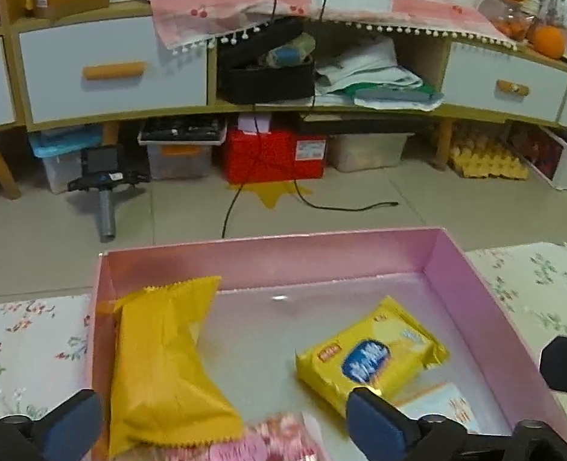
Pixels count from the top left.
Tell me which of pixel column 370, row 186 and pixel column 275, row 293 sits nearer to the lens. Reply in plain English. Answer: Out of pixel column 370, row 186 and pixel column 275, row 293, closest to the camera is pixel column 275, row 293.
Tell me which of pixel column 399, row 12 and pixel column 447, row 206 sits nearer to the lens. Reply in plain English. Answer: Out of pixel column 399, row 12 and pixel column 447, row 206, closest to the camera is pixel column 399, row 12.
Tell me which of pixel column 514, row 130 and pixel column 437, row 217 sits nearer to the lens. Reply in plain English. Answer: Out of pixel column 514, row 130 and pixel column 437, row 217, closest to the camera is pixel column 437, row 217.
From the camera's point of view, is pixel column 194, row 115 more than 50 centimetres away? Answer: yes
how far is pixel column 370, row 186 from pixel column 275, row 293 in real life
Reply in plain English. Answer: The distance of pixel column 275, row 293 from pixel column 370, row 186 is about 82.3 centimetres.
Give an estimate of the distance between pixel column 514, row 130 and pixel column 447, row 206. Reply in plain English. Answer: A straight line from pixel column 514, row 130 to pixel column 447, row 206 would be 62.3 centimetres long.
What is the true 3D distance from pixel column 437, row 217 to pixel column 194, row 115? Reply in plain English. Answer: The real-world distance between pixel column 437, row 217 and pixel column 194, row 115 is approximately 60.3 centimetres.
